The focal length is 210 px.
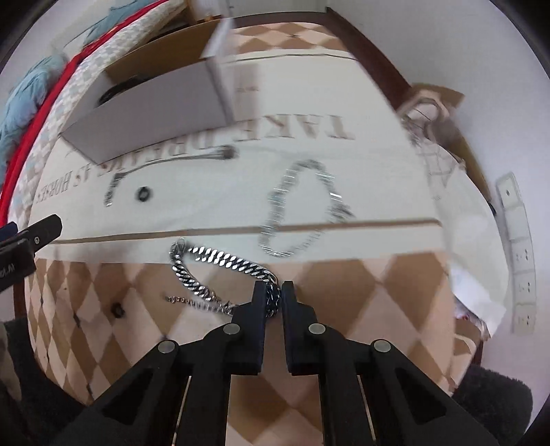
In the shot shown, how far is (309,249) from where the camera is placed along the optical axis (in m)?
0.135

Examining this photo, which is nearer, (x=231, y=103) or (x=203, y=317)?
(x=203, y=317)

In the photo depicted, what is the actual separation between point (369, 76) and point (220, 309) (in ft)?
0.925

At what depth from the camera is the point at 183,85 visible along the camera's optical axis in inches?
4.62

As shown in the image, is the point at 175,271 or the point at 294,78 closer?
the point at 175,271

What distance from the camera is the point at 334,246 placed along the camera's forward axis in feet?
0.439

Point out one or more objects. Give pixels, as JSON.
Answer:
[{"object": "chunky curb-chain bracelet", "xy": [221, 259]}]

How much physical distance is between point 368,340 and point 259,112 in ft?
0.663

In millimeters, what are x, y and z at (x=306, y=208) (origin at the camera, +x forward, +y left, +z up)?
(142, -23, 17)

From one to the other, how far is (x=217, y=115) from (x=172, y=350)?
6.65 inches

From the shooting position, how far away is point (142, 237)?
14.7cm

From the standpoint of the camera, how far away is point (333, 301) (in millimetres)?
125

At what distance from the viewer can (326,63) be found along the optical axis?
0.188 meters

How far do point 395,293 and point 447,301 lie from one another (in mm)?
52

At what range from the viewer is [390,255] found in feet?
0.422

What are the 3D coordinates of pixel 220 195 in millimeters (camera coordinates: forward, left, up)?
(150, 39, 28)

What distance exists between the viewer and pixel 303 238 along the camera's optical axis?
0.449 feet

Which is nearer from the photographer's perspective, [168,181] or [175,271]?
[175,271]
